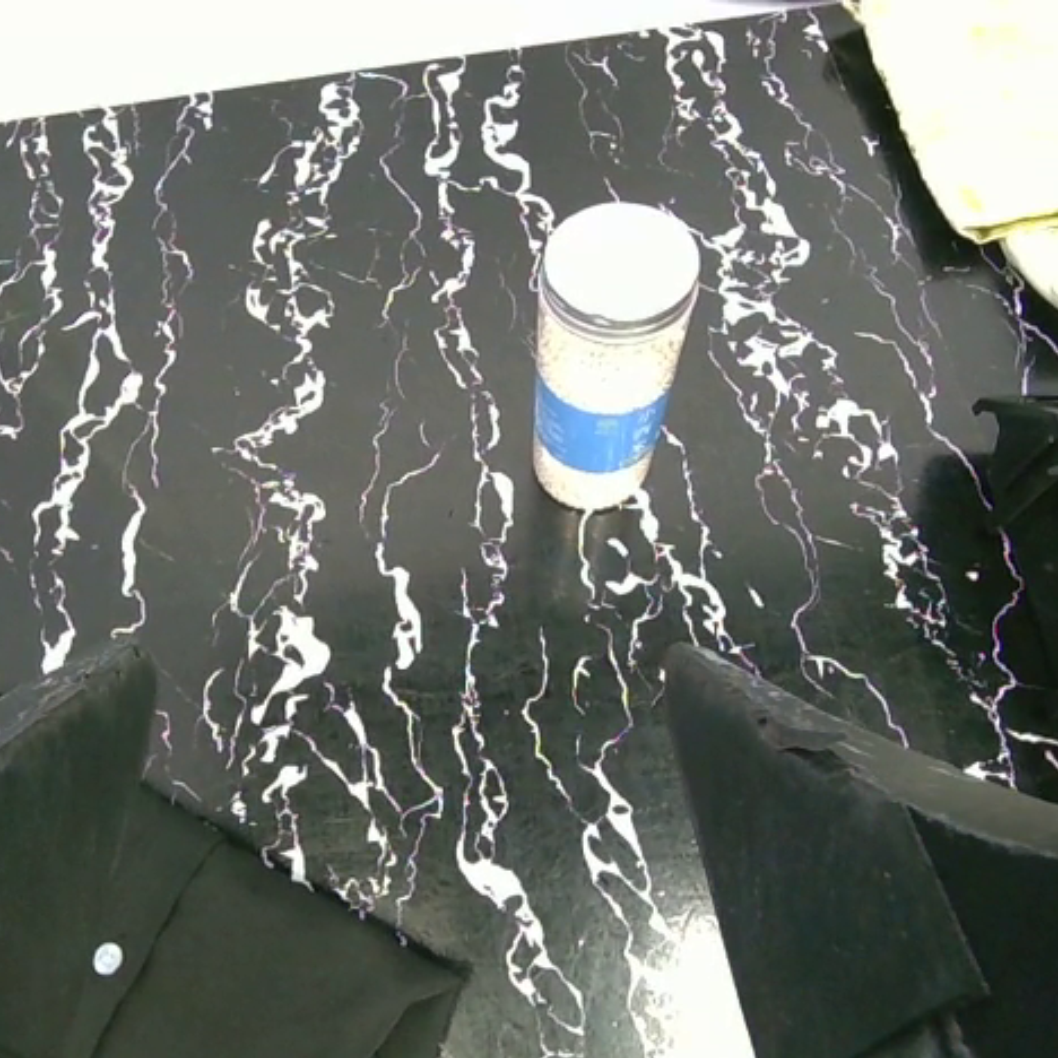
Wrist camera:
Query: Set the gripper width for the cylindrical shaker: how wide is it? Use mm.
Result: 54 millimetres
